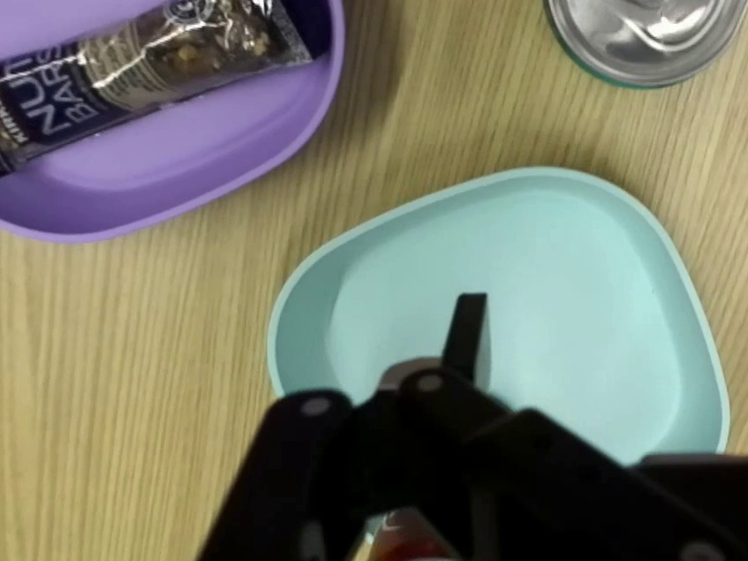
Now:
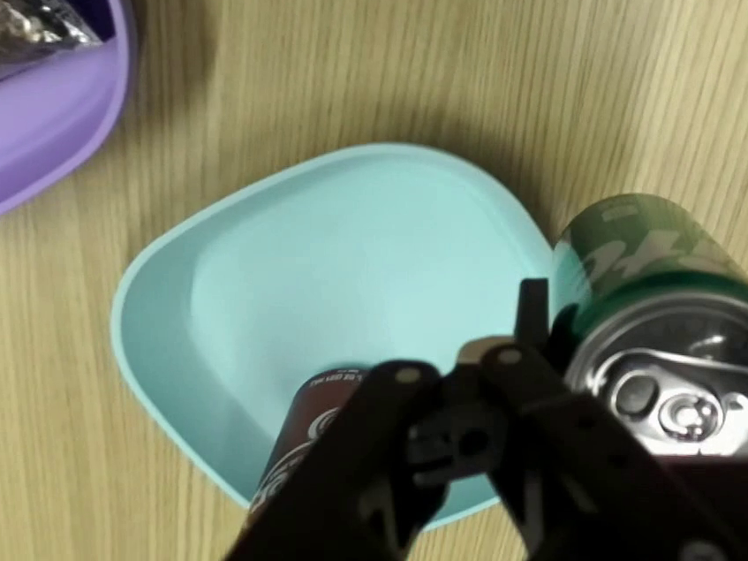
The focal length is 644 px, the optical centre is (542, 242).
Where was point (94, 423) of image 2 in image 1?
[217, 427]
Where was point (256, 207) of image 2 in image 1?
[413, 222]
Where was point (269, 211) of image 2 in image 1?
[422, 228]
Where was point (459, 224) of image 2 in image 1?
[596, 255]
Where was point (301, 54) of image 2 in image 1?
[475, 85]
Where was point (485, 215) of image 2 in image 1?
[622, 248]
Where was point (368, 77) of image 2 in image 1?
[532, 110]
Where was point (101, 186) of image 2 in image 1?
[274, 194]
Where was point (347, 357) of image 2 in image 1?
hidden
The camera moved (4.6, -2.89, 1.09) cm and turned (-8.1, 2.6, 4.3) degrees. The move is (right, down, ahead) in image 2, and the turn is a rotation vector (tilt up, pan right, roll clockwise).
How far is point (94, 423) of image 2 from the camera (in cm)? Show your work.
Same point in image 1: (217, 427)
Lens distortion: small
Corrected for the turn = (217, 427) rotated by (8.1, -2.6, -4.3) degrees = (202, 359)
Parallax in x = 202 − 94 = 108 px
Pixels from centre = 202 − 542 = -340 px
Depth = (focal length × move right − pixels from centre × move ahead) / parallax = (644 × 4.6 − (-340) × 1.09) / 108 = (2962.4 − (-370.6)) / 108 = 3333 / 108 = 30.9 cm
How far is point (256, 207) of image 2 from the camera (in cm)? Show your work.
Same point in image 1: (413, 222)
Lens distortion: small
Corrected for the turn = (413, 222) rotated by (8.1, -2.6, -4.3) degrees = (376, 140)
Parallax in x = 376 − 256 = 120 px
Pixels from centre = 376 − 542 = -166 px
Depth = (focal length × move right − pixels from centre × move ahead) / parallax = (644 × 4.6 − (-166) × 1.09) / 120 = (2962.4 − (-180.94)) / 120 = 3143.34 / 120 = 26.2 cm
